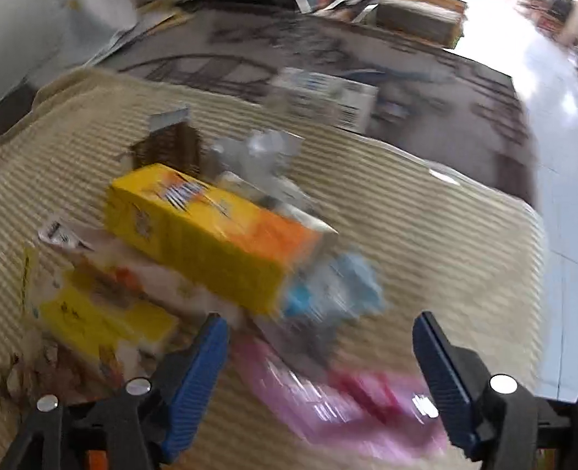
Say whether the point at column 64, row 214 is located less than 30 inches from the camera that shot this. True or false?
true

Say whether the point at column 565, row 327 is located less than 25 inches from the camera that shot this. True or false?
false

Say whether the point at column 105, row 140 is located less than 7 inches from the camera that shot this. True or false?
false

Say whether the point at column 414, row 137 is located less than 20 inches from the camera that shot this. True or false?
true

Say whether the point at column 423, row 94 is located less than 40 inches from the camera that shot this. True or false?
true

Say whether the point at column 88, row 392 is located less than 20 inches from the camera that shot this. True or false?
true

